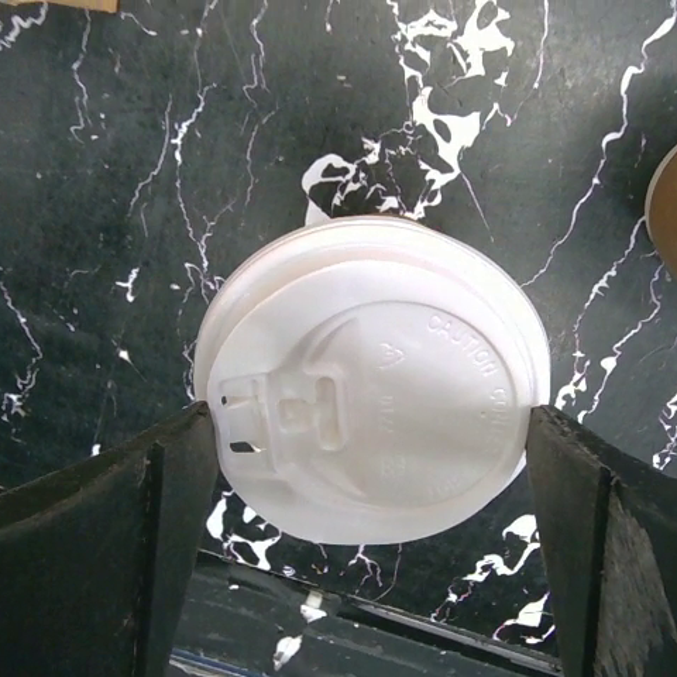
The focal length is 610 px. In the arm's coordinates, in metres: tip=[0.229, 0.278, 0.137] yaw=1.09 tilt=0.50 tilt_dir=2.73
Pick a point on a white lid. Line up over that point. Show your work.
White lid: at (374, 360)
Spot straight below the gripper: (370, 416)
Gap right in the picture ≈ 0.002 m
Gap up in the picture ≈ 0.017 m
Picture right, in the arm's axes = (cos(yaw), sin(yaw)) = (cos(1.09), sin(1.09)) = (0.462, 0.887)
Picture up, in the arm's axes = (-sin(yaw), cos(yaw)) = (-0.887, 0.462)
Move = gap right × picture right + gap up × picture up = 0.002 × (0.462, 0.887) + 0.017 × (-0.887, 0.462) = (-0.014, 0.010) m
Goal = tip + move = (0.229, 0.278) + (-0.014, 0.010) = (0.215, 0.288) m
Length of the move = √((-0.014)² + 0.010²) = 0.017 m
Already lined up (within 0.02 m)? 0.017 < 0.02, so yes
